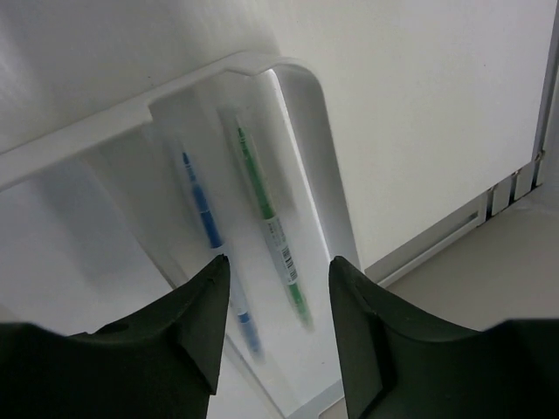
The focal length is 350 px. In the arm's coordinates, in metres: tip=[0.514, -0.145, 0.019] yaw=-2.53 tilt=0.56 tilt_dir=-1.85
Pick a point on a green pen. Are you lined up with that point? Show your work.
Green pen: at (271, 231)
Spot straight below the gripper: (253, 230)
Gap right in the image: about 0.009 m
Gap up in the image: about -0.003 m
Image right, in the arm's axes = (cos(yaw), sin(yaw)) = (cos(-2.53), sin(-2.53)) = (-0.819, -0.574)
Image up, in the arm's axes = (-sin(yaw), cos(yaw)) = (0.574, -0.819)
Move = gap right * image right + gap up * image up = 0.009 * (-0.819, -0.574) + (-0.003) * (0.574, -0.819) = (-0.009, -0.003) m
Goal = tip + move = (0.514, -0.145) + (-0.009, -0.003) = (0.505, -0.148) m
Length of the move = sqrt((-0.009)^2 + (-0.003)^2) = 0.009 m
Lined up (within 0.02 m)? 0.009 < 0.02, so yes
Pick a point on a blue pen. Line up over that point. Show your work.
Blue pen: at (209, 223)
Spot straight below the gripper: (253, 230)
Gap right in the image: about -0.022 m
Gap up in the image: about 0.011 m
Image right, in the arm's axes = (cos(yaw), sin(yaw)) = (cos(-2.53), sin(-2.53)) = (-0.819, -0.574)
Image up, in the arm's axes = (-sin(yaw), cos(yaw)) = (0.574, -0.819)
Move = gap right * image right + gap up * image up = -0.022 * (-0.819, -0.574) + 0.011 * (0.574, -0.819) = (0.024, 0.004) m
Goal = tip + move = (0.514, -0.145) + (0.024, 0.004) = (0.538, -0.141) m
Length of the move = sqrt(0.024^2 + 0.004^2) = 0.024 m
Lined up to begin with (within 0.02 m)? 0.024 >= 0.02, so no
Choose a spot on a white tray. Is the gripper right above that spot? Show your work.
White tray: at (307, 122)
Spot straight below the gripper: (253, 230)
Gap right in the image: about 0.019 m
Gap up in the image: about 0.056 m
Image right, in the arm's axes = (cos(yaw), sin(yaw)) = (cos(-2.53), sin(-2.53)) = (-0.819, -0.574)
Image up, in the arm's axes = (-sin(yaw), cos(yaw)) = (0.574, -0.819)
Move = gap right * image right + gap up * image up = 0.019 * (-0.819, -0.574) + 0.056 * (0.574, -0.819) = (0.017, -0.057) m
Goal = tip + move = (0.514, -0.145) + (0.017, -0.057) = (0.531, -0.202) m
Length of the move = sqrt(0.017^2 + (-0.057)^2) = 0.059 m
Lined up (within 0.02 m)? 0.059 >= 0.02, so no
